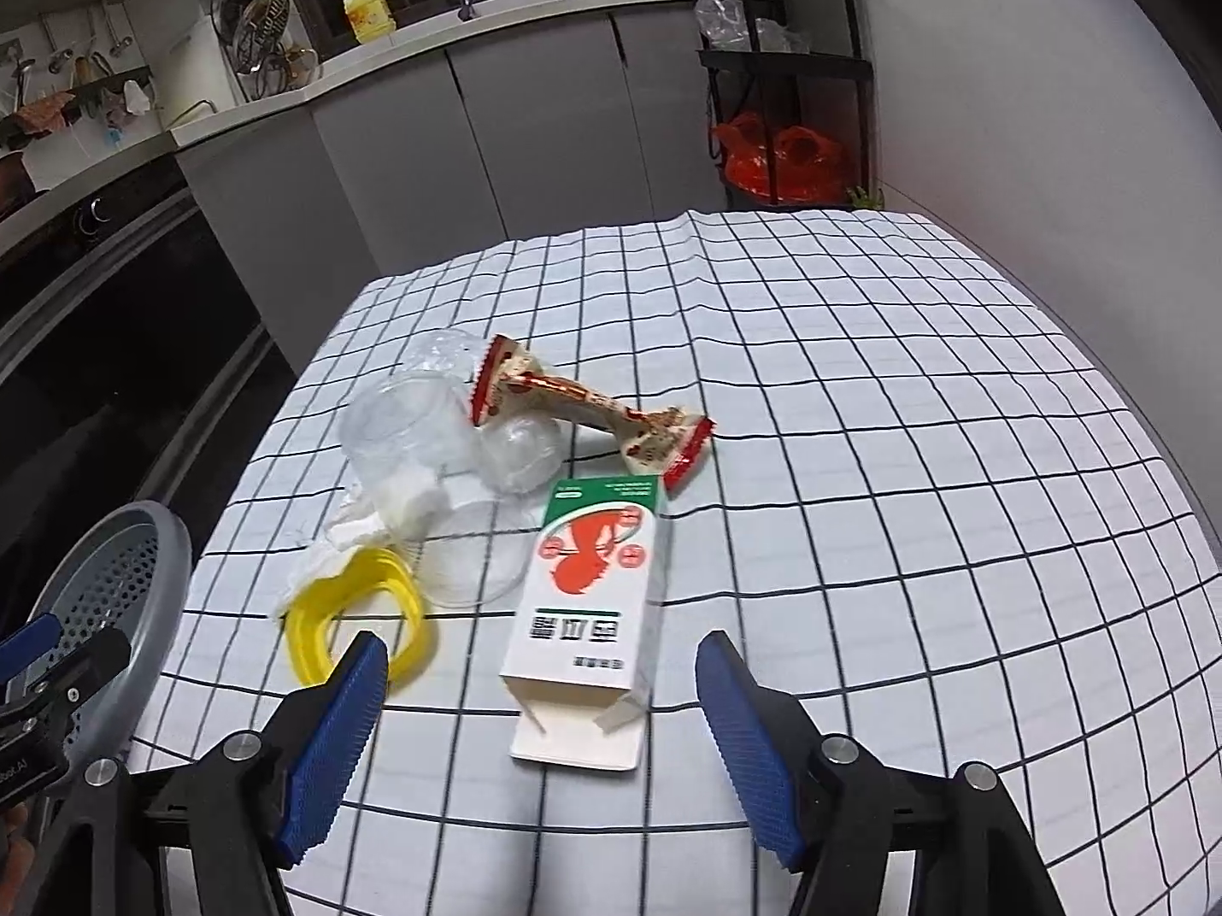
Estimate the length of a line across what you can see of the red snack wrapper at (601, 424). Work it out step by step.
Physical span ≈ 11.6 cm
Opposite edges: (475, 375), (696, 462)
Span in pixels = √((696 − 475)² + (462 − 375)²) = 238 px
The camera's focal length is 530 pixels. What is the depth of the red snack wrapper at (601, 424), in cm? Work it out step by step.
Depth = focal length × physical span ÷ span in pixels = 530 × 11.6 ÷ 238 = 25.8 cm
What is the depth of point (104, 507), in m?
0.480
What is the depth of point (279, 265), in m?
0.836
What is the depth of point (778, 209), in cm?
70.5
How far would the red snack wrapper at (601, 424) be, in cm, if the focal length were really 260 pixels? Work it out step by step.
Depth = focal length × physical span ÷ span in pixels = 260 × 11.6 ÷ 238 = 12.7 cm
